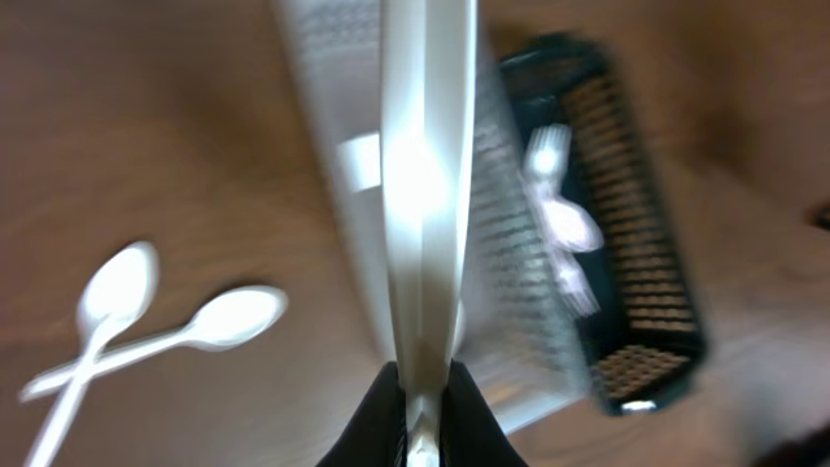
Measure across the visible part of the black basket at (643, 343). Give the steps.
Actual size ≈ 31.3 cm
Edge pixels: (553, 35), (662, 406)
Size in pixels = √((662 - 553)² + (406 - 35)²) = 387 px
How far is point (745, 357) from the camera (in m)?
0.483
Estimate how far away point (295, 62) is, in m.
0.364
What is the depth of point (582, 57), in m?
0.363
